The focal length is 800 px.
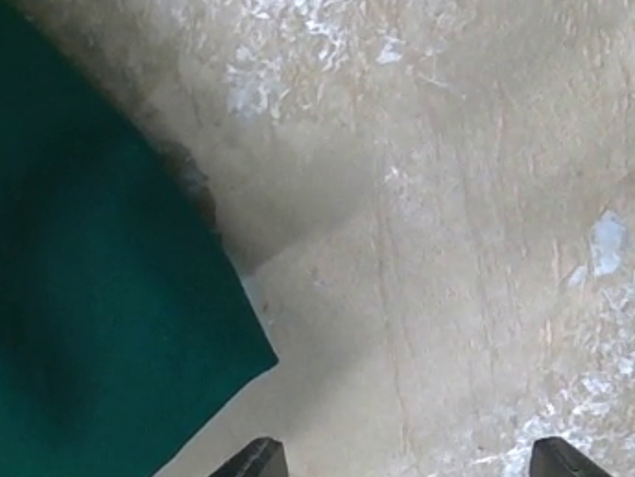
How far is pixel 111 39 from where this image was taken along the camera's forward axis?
0.231 m

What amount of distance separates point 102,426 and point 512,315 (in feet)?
0.342

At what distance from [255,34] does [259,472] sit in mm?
125

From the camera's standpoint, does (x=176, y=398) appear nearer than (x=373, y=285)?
Yes

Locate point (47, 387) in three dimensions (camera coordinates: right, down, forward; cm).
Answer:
(-6.0, 3.4, 18.5)

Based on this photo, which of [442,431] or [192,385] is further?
[442,431]

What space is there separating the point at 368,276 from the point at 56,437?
0.288ft

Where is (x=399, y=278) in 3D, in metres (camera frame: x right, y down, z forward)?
(0.023, 0.011, 0.216)

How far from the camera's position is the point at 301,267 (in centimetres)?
22.8

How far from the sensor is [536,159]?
7.51 inches

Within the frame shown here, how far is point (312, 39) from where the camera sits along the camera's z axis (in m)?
0.206

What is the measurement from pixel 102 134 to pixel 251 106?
0.126 ft

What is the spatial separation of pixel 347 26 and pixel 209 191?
0.062 m

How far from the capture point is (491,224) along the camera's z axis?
0.658 feet

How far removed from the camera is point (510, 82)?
0.188m

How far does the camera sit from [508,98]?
0.190 m

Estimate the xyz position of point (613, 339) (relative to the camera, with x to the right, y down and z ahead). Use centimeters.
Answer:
(7.6, 2.5, 19.6)

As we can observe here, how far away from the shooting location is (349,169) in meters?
0.213

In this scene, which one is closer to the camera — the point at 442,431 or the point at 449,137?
the point at 449,137

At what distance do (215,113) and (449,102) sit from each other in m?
0.066

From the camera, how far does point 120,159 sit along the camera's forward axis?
0.706 ft
